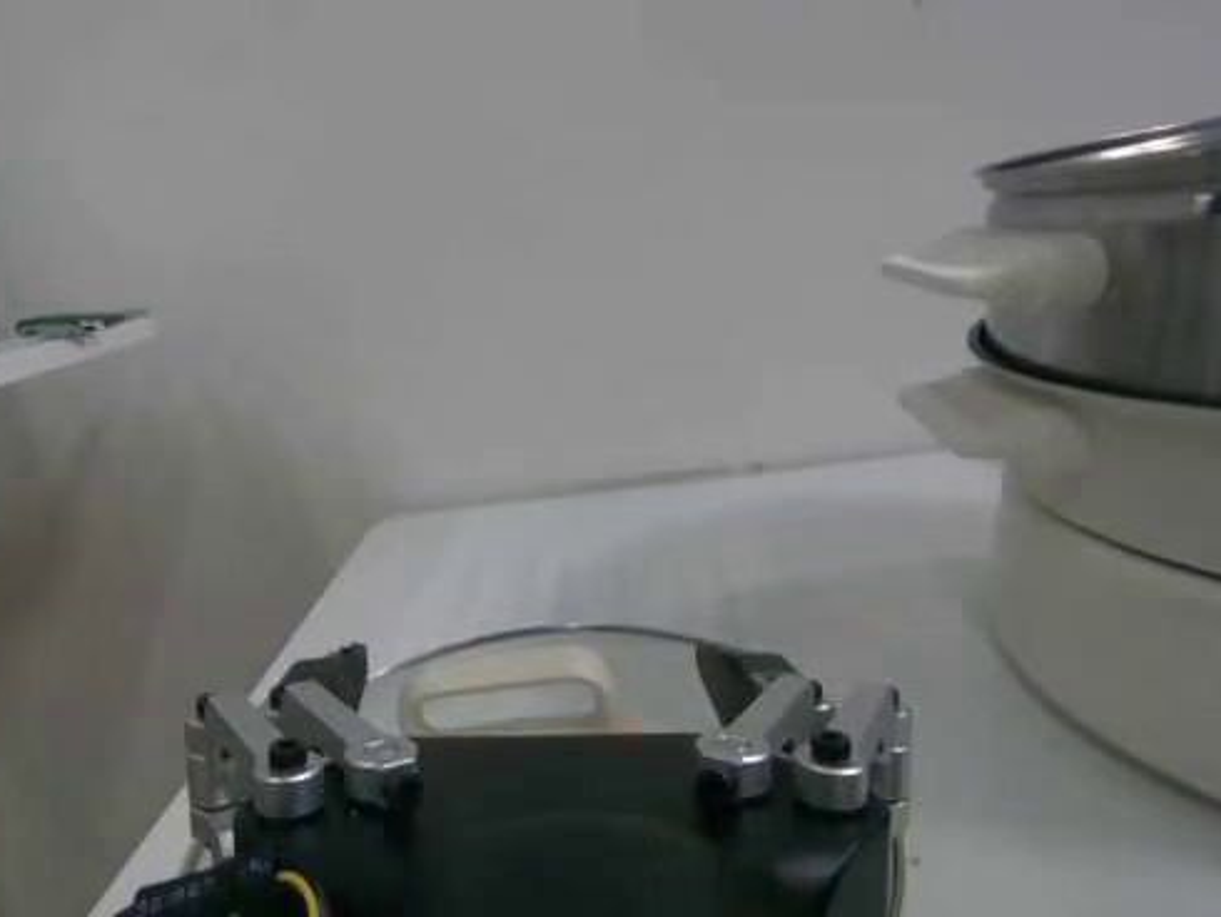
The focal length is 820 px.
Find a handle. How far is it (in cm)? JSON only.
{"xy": [1040, 272], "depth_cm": 26.5}
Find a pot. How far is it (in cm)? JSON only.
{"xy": [1117, 265], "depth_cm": 25.4}
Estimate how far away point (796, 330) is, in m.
0.635
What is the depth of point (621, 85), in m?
0.603
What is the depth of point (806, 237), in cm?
61.4
